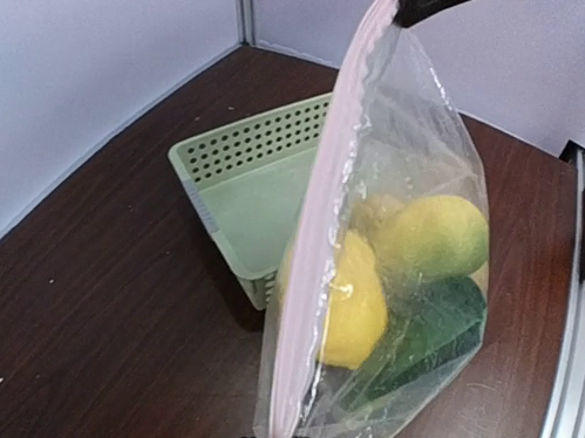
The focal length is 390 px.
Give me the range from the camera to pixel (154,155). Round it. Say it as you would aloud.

Fifty-six centimetres.

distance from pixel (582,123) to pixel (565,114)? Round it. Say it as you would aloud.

Four centimetres.

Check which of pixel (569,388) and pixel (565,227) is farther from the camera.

Pixel (565,227).

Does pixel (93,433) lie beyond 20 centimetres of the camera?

Yes.

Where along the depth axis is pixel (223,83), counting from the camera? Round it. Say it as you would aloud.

Sixty-nine centimetres.

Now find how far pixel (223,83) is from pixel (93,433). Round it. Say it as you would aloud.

Sixty centimetres.

